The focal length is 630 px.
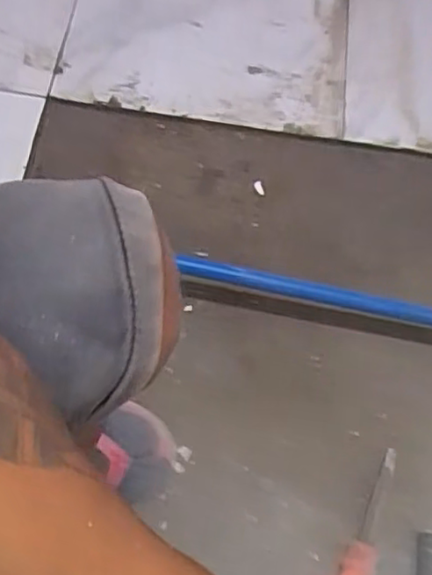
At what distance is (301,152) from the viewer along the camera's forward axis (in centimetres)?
83.8

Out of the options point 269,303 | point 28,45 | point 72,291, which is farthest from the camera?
point 28,45

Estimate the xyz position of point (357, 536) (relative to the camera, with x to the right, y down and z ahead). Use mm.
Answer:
(137, 243, 658)

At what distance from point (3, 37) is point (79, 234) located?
2.348ft

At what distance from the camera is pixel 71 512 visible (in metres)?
0.20

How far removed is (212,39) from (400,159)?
12.01 inches

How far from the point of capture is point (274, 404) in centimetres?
71.0

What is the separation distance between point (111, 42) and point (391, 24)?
0.42 meters

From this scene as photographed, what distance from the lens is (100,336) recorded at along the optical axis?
239 mm

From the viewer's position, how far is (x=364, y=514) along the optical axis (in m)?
0.67

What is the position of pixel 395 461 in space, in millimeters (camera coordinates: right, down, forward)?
(185, 180, 698)

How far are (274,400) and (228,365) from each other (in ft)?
0.20

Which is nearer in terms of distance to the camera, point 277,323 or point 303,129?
point 277,323

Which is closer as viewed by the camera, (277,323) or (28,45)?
(277,323)

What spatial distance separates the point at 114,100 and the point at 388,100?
1.215ft

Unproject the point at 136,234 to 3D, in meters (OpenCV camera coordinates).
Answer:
(-0.033, -0.022, 0.260)

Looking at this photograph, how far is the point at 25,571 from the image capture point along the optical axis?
0.19m

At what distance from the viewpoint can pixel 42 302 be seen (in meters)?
0.23

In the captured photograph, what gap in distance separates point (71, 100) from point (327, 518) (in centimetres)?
59.0

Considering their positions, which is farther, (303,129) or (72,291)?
(303,129)

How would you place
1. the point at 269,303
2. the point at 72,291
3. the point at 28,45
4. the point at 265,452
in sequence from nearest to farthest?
1. the point at 72,291
2. the point at 265,452
3. the point at 269,303
4. the point at 28,45

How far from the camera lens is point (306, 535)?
66.1 cm

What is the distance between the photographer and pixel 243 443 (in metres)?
0.69
